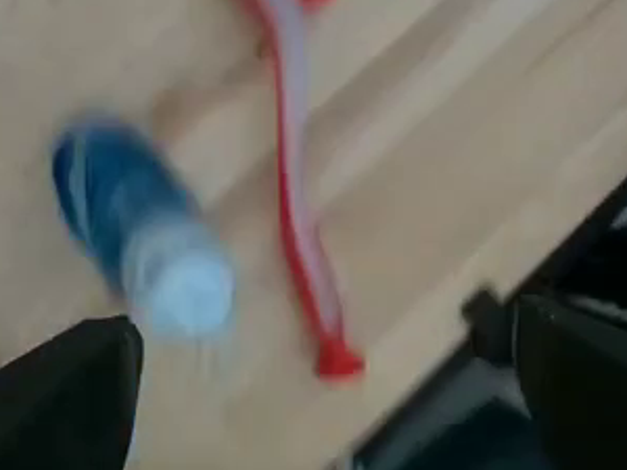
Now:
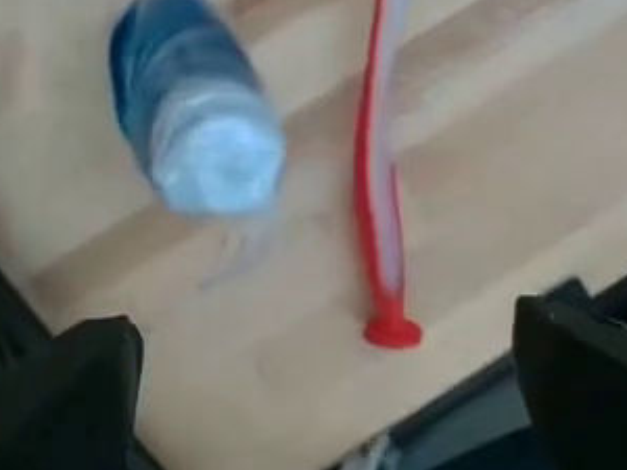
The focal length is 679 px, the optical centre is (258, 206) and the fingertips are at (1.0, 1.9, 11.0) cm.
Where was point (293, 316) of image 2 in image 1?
[249, 369]
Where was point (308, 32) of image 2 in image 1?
[219, 126]
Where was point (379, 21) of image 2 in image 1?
[281, 107]
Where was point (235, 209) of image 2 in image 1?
[201, 326]
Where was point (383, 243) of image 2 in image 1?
[318, 291]
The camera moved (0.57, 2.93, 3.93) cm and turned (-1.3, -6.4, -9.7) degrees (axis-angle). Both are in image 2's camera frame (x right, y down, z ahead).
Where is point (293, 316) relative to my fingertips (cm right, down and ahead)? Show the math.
Same point in image 1: (249, 369)
Lens distortion: small
Corrected for the turn = (249, 369) rotated by (1.3, 6.4, 9.7) degrees = (298, 356)
Disparity in y = 356 - 316 = 40 px
Pixels from centre = 356 - 206 = 150 px
Depth = (focal length × move down - pixels from centre × move ahead) / disparity = (679 × 2.93 - 150 × 3.93) / 40 = (1989.47 - 589.5) / 40 = 1399.97 / 40 = 35.0 cm
Right of the camera = (x - centre x) × depth / focal length = (293 - 258) × 35.0 / 679 = 1.8 cm
Down from the camera = (y - centre y) × depth / focal length = (316 - 206) × 35.0 / 679 = 5.7 cm
From the fingertips = (right, down, depth) - fingertips = (1.8, 5.7, 35.0) - (1.0, 1.9, 11.0) = (0.8, 3.8, 24.0) cm
Between the fingers? no
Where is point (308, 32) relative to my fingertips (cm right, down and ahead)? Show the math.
Same point in image 1: (219, 126)
Lens distortion: small
Corrected for the turn = (219, 126) rotated by (1.3, 6.4, 9.7) degrees = (310, 111)
Disparity in y = 111 - 32 = 79 px
Pixels from centre = 111 - 206 = -95 px
Depth = (focal length × move down - pixels from centre × move ahead) / disparity = (679 × 2.93 - (-95) × 3.93) / 79 = (1989.47 - (-373.35)) / 79 = 2362.82 / 79 = 29.9 cm
Right of the camera = (x - centre x) × depth / focal length = (308 - 258) × 29.9 / 679 = 2.2 cm
Down from the camera = (y - centre y) × depth / focal length = (32 - 206) × 29.9 / 679 = -7.7 cm
From the fingertips = (right, down, depth) - fingertips = (2.2, -7.7, 29.9) - (1.0, 1.9, 11.0) = (1.2, -9.6, 18.9) cm
Between the fingers? no
